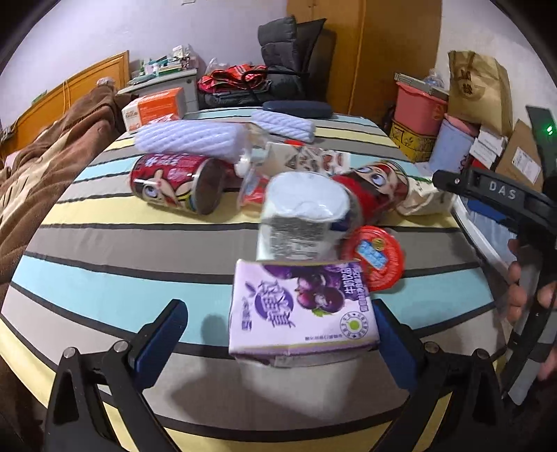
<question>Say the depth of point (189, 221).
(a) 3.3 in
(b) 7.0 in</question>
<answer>b</answer>
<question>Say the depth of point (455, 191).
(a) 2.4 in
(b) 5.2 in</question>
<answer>b</answer>
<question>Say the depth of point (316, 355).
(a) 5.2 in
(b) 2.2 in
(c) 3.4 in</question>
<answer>c</answer>
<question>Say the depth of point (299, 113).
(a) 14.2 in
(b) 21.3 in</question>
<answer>a</answer>
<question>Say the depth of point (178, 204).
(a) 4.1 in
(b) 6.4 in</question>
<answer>b</answer>
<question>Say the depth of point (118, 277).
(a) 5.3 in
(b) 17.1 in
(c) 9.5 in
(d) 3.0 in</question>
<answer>a</answer>
